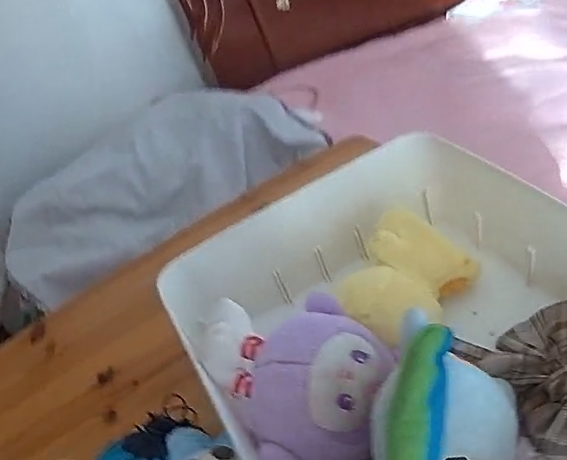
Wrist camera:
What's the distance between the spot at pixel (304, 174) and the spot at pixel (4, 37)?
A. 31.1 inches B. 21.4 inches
A.
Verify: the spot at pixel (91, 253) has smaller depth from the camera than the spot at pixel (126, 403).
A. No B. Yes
A.
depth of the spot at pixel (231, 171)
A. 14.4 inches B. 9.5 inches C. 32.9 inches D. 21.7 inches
C.
